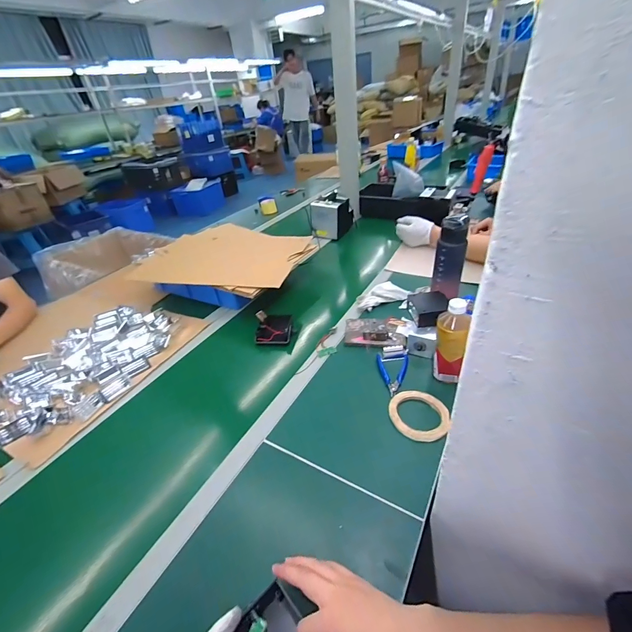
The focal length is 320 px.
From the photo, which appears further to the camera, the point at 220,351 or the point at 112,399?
the point at 220,351

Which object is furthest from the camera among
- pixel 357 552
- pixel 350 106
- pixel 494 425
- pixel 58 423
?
pixel 350 106

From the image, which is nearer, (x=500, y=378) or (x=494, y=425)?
(x=500, y=378)

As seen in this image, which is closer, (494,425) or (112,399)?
(494,425)

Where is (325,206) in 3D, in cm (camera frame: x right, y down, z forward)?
(3.8, -43.8, 129.8)

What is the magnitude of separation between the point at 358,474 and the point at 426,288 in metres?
0.535

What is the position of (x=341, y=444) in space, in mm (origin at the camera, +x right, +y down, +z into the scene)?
(53, 271, 683)

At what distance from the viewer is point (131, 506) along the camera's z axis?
30.23 inches

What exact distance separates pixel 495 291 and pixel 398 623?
35.3cm

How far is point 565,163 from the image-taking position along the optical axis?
0.665 ft

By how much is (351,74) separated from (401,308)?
38.22 inches

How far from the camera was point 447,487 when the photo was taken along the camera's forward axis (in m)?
0.444

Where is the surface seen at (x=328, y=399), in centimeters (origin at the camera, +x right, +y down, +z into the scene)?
(2.8, 18.4, 71.2)

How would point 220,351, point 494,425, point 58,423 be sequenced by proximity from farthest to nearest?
1. point 220,351
2. point 58,423
3. point 494,425

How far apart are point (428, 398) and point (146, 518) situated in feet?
2.381

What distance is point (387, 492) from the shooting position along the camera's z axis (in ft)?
2.105

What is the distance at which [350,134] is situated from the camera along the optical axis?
138.2cm

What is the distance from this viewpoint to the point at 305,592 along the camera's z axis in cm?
37.5

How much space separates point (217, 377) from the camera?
1.016 meters

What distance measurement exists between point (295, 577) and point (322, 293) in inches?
43.51

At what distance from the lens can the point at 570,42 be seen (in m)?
0.175

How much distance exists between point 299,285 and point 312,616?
1.072m

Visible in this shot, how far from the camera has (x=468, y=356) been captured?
1.035ft
